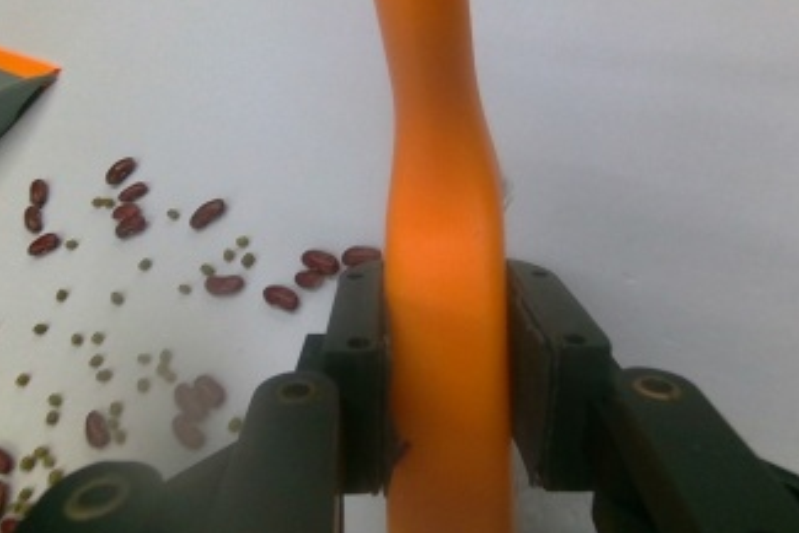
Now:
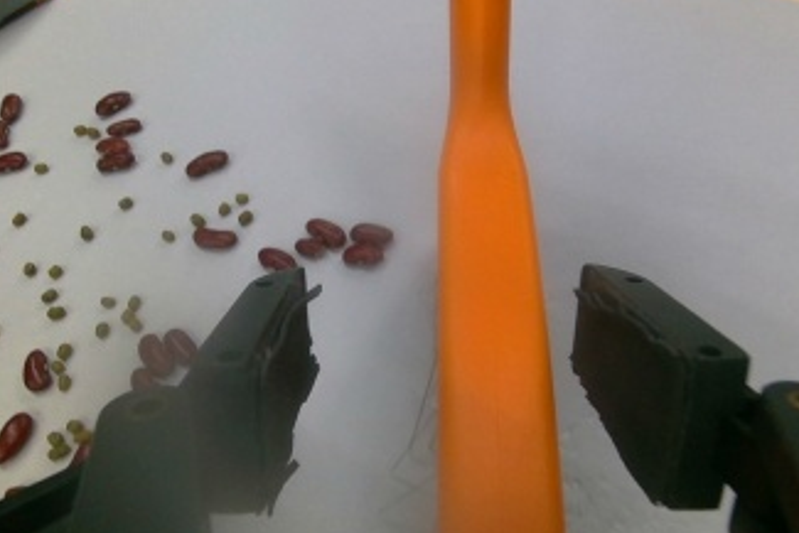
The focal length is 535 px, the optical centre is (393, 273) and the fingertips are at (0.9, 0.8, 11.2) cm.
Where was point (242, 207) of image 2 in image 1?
[243, 250]
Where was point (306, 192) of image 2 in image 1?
[298, 226]
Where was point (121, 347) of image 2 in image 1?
[160, 398]
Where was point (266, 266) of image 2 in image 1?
[272, 304]
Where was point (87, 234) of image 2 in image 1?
[117, 299]
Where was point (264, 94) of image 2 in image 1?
[249, 134]
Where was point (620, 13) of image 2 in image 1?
out of view
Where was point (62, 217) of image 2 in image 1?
[95, 286]
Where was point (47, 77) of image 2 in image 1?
[63, 156]
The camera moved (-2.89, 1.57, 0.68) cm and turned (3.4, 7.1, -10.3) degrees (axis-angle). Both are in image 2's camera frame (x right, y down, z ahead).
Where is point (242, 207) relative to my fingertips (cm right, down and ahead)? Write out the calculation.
In image 1: (243, 250)
Lens distortion: small
With the camera's turn undone = (243, 250) rotated by (-3.4, -7.1, 10.3) degrees = (173, 248)
Shift in x = 173 − 242 = -69 px
Pixels from centre = 173 − 393 = -220 px
Depth = (focal length × move right − pixels from centre × move ahead) ÷ shift = (535 × (-2.89) − (-220) × 0.68) ÷ (-69) = (-1546.15 − (-149.6)) ÷ (-69) = -1396.55 ÷ (-69) = 20.2 cm
Right of the camera = (x − centre x) × depth ÷ focal length = (242 − 393) × 20.2 ÷ 535 = -5.7 cm
Down from the camera = (y − centre y) × depth ÷ focal length = (207 − 273) × 20.2 ÷ 535 = -2.5 cm
From the fingertips = (right, down, depth) − fingertips = (-5.7, -2.5, 20.2) − (0.9, 0.8, 11.2) = (-6.6, -3.3, 9.0) cm
Is that point where the fingertips would close? no
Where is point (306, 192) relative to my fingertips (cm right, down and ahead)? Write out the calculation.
In image 1: (298, 226)
Lens distortion: small
With the camera's turn undone = (298, 226) rotated by (-3.4, -7.1, 10.3) degrees = (236, 234)
Shift in x = 236 − 306 = -70 px
Pixels from centre = 236 − 393 = -157 px
Depth = (focal length × move right − pixels from centre × move ahead) ÷ shift = (535 × (-2.89) − (-157) × 0.68) ÷ (-70) = (-1546.15 − (-106.76)) ÷ (-70) = -1439.39 ÷ (-70) = 20.6 cm
Right of the camera = (x − centre x) × depth ÷ focal length = (306 − 393) × 20.6 ÷ 535 = -3.3 cm
Down from the camera = (y − centre y) × depth ÷ focal length = (192 − 273) × 20.6 ÷ 535 = -3.1 cm
From the fingertips = (right, down, depth) − fingertips = (-3.3, -3.1, 20.6) − (0.9, 0.8, 11.2) = (-4.2, -3.9, 9.4) cm
Is that point where the fingertips would close? no
